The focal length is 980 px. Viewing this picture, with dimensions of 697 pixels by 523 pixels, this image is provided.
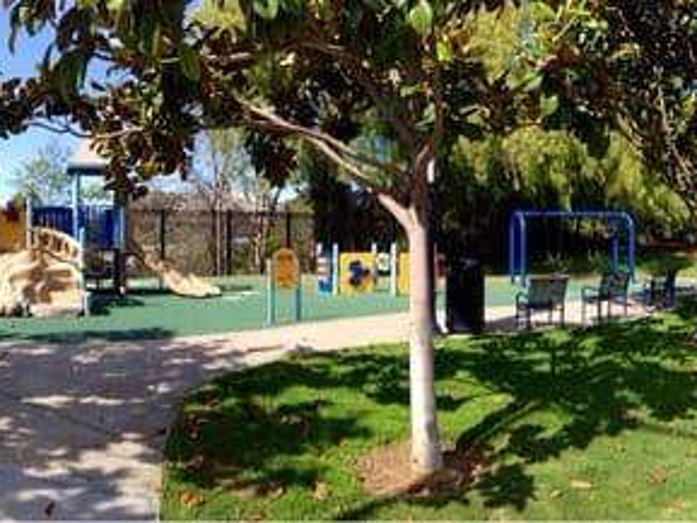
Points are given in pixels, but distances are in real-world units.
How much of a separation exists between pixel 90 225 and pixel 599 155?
1438 cm

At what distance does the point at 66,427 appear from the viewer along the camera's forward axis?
735 centimetres

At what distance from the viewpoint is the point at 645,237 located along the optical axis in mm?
34275

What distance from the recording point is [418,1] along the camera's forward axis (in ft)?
14.5

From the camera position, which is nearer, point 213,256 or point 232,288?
point 232,288

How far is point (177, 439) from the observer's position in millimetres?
7056

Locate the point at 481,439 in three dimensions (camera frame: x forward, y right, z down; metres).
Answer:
(7.08, 0.92, 1.25)

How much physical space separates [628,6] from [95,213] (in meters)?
11.3

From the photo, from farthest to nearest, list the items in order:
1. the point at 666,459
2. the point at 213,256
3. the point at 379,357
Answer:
1. the point at 213,256
2. the point at 379,357
3. the point at 666,459

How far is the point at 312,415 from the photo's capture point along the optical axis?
24.9 ft

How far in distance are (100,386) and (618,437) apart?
14.5 ft

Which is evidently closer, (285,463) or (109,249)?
(285,463)

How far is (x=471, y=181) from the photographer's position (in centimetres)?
2632

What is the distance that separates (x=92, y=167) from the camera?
19347mm

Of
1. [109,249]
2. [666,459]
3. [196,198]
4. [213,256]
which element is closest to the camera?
[666,459]

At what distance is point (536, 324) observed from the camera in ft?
44.0

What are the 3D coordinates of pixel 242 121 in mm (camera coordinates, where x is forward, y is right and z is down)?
(7125, -775, -1022)

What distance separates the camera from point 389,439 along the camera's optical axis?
711cm

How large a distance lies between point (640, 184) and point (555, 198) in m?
2.16

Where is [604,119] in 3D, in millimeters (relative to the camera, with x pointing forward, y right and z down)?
(6589, 1621, -914)

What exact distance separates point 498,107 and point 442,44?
4.27 feet

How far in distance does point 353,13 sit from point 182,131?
161cm
